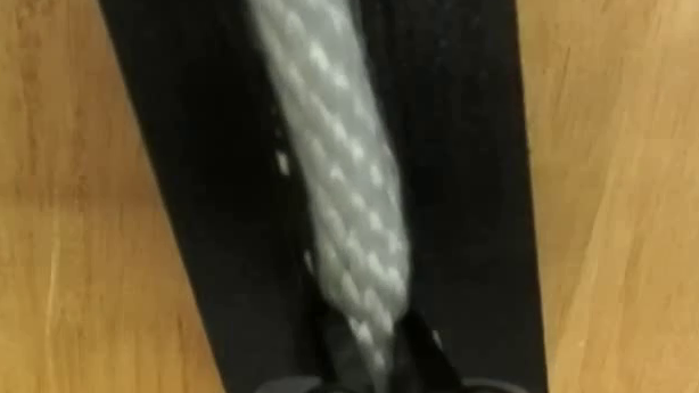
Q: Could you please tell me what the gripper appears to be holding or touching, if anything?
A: The end of a pale braided rope
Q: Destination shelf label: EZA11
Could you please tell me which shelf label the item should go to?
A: The item should go to shelf EZA11.
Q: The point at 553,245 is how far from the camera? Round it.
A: I'd estimate 24cm.
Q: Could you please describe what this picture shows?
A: A pale braided rope lies over a flat black surface on light brown wood, with its narrowed end between dark gripper fingers at the bottom.
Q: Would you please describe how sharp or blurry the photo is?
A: Rather blurry and soft
